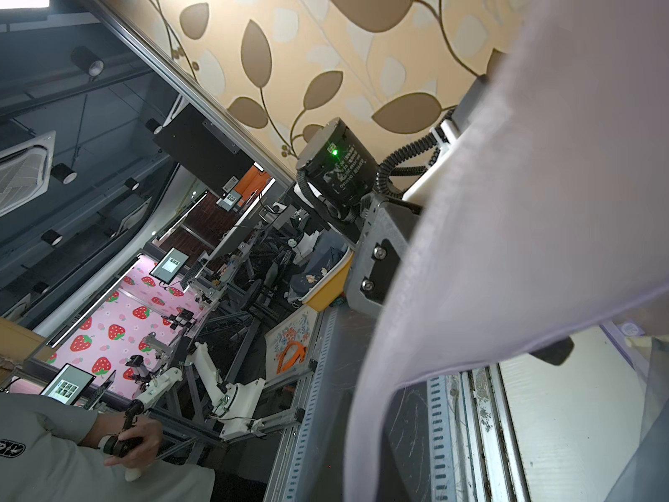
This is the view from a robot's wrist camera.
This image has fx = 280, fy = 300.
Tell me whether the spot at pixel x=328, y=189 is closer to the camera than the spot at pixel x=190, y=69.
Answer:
yes
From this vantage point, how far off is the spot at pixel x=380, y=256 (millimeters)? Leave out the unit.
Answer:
175
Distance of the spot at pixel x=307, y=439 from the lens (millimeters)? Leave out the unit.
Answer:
693
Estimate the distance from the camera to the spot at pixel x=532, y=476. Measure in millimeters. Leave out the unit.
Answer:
323
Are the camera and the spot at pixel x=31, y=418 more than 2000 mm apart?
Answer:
no
